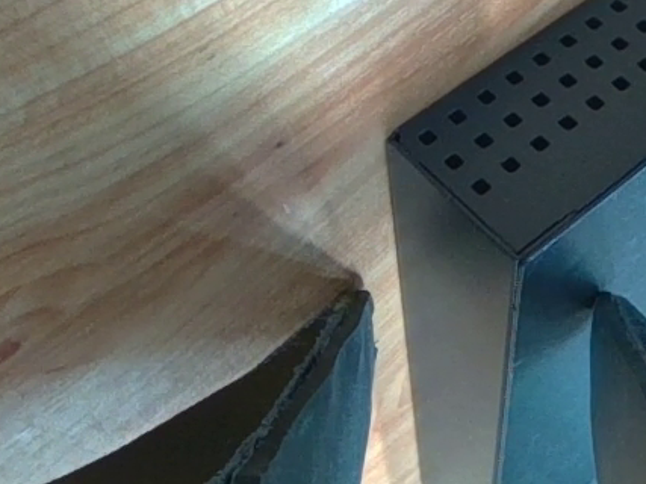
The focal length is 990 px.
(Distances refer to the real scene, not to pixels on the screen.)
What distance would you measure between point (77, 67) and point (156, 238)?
2.8cm

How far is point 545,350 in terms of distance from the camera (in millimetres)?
144

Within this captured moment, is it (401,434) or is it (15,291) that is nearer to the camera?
(15,291)

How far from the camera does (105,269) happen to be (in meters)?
0.109

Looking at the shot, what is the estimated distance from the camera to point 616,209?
124 mm

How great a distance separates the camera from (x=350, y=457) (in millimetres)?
123

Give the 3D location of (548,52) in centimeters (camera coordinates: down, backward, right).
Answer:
(-2.6, -12.9, 3.1)

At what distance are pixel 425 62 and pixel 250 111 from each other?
1.01 inches

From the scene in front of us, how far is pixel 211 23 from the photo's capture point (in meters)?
0.093

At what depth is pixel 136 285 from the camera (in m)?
0.114

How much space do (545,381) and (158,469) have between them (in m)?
0.086

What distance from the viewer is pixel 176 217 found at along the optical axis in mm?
110

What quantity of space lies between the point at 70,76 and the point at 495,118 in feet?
0.189

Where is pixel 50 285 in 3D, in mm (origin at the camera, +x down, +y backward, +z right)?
(4, -105, -27)

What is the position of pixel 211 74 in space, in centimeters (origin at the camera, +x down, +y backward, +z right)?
(-1.6, -9.8, -1.0)

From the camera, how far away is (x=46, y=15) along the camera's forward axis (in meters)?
0.081

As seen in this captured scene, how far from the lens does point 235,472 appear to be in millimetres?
83

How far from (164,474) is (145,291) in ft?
0.118

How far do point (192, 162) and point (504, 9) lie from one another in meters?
0.045
